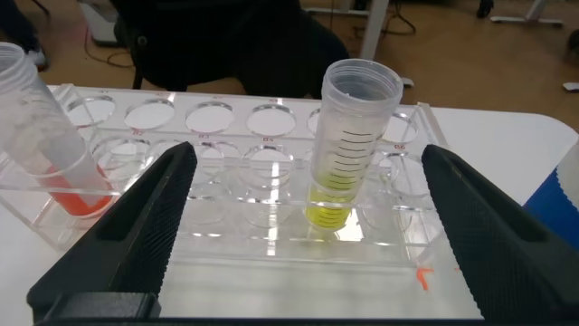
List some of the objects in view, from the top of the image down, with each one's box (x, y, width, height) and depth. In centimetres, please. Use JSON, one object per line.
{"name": "black chair", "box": [111, 0, 237, 98], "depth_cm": 75.7}
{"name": "clear plastic centrifuge tube", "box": [0, 43, 112, 175], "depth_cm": 13.0}
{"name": "clear acrylic tube rack", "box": [0, 85, 447, 182], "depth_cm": 21.1}
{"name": "blue and white cup", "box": [524, 142, 55, 107], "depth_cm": 15.8}

